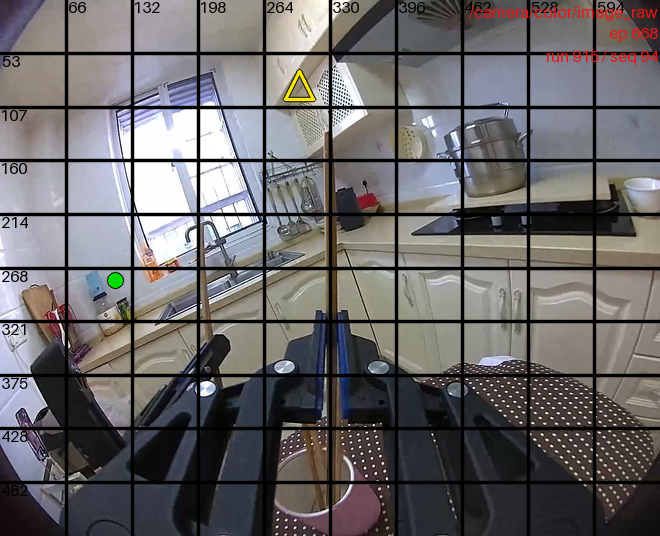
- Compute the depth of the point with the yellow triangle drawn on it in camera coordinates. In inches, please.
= 52.7
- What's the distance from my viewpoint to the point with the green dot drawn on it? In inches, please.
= 44.6
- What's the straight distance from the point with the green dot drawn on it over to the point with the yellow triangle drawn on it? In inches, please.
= 66.1
